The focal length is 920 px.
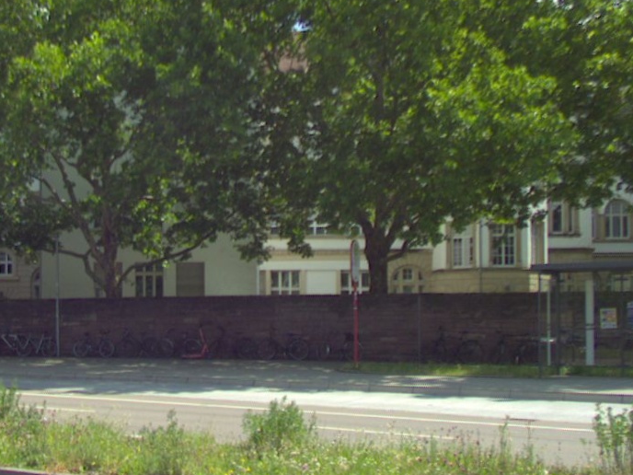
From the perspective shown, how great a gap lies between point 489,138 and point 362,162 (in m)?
3.83

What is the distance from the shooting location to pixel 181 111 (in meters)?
26.7

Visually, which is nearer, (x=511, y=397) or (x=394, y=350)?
(x=511, y=397)

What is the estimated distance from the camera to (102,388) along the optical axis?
23178 millimetres

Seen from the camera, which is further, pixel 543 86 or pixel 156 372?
pixel 156 372

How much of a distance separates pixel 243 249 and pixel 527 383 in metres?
20.1

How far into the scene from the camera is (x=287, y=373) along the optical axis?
1019 inches

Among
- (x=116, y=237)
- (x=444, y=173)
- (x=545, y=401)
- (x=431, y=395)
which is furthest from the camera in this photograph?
(x=116, y=237)

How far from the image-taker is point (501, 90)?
24.8 m

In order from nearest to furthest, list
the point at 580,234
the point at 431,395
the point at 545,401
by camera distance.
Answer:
the point at 545,401 < the point at 431,395 < the point at 580,234

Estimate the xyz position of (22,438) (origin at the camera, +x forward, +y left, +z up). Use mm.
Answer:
(8508, 2822, -1903)

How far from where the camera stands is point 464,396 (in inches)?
792

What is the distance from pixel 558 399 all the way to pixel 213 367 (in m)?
12.3

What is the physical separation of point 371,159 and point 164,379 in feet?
28.6

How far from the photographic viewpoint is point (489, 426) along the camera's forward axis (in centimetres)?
1472

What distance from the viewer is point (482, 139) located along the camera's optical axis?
2442 cm

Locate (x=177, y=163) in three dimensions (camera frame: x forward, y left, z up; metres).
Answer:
(26.79, 4.02, 2.12)

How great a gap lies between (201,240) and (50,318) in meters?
7.68

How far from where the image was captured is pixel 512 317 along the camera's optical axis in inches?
1223

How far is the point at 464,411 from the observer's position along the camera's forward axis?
17.6 metres

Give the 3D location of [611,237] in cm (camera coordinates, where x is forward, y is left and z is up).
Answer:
(6868, -1907, -15)

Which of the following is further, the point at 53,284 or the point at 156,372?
the point at 53,284

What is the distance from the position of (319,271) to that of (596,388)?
41.4 metres
